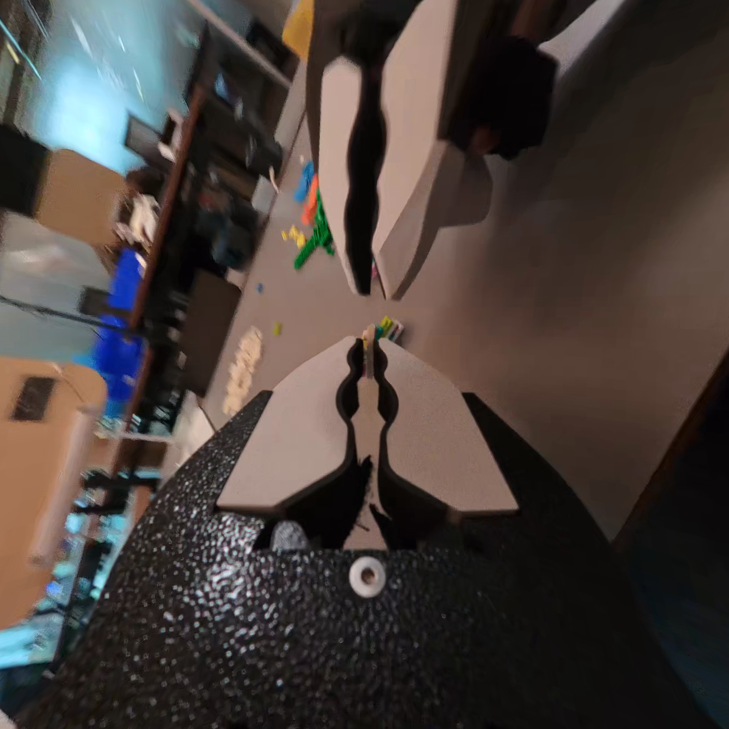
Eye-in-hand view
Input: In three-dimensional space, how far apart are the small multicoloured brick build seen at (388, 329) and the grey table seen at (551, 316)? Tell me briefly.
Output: About 9.7 cm apart.
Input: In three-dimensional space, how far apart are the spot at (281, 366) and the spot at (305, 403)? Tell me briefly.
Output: About 27.2 cm apart.
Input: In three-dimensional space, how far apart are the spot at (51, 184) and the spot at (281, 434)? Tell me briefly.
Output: About 180.3 cm apart.
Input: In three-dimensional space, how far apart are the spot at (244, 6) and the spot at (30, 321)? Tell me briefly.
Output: About 426.3 cm apart.
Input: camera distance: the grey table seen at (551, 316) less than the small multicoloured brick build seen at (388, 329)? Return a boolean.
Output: True
